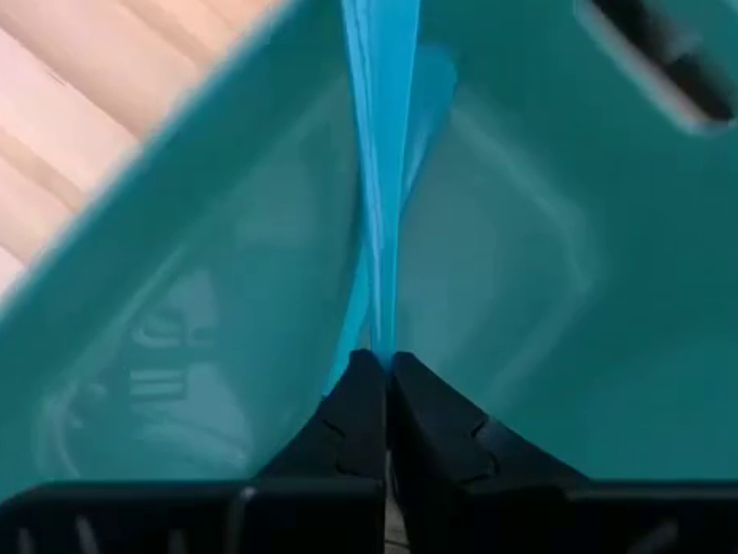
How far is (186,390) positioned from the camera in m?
0.159

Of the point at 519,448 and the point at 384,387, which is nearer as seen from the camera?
the point at 519,448

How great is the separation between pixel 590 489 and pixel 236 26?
0.167 meters

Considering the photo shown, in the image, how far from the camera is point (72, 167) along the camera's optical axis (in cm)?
15.2

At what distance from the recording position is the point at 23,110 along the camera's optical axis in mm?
149

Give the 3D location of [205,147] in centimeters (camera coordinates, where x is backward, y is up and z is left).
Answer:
(-15.7, 4.0, 5.0)

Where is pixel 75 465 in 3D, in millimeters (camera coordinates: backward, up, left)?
(-153, -58, 91)

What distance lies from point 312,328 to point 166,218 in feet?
0.186

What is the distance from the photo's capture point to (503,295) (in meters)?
0.176

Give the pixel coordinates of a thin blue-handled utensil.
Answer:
(379,169)

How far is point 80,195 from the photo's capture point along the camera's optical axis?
153 mm

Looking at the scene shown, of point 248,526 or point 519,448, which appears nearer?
point 248,526

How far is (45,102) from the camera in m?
0.151

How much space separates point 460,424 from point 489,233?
0.111m

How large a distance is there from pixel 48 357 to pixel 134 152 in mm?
68

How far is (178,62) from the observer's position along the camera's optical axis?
0.159m

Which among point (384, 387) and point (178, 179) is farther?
point (178, 179)

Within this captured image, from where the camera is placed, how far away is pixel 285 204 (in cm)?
16.5
